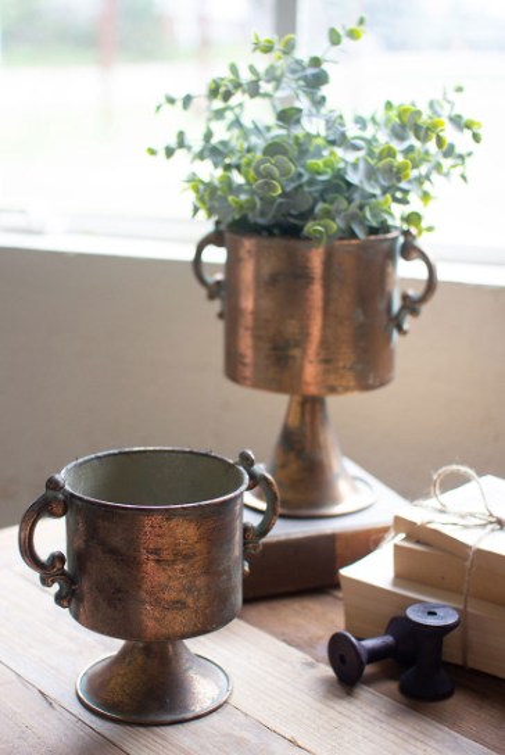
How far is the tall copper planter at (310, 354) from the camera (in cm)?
86.9
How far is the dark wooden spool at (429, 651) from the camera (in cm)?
65.6
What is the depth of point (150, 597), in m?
0.60
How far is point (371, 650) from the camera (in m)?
0.67
